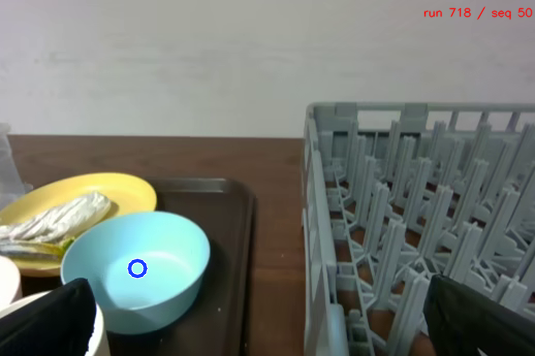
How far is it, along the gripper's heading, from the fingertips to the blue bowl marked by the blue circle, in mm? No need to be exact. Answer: 182 mm
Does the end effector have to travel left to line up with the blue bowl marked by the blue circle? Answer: Yes
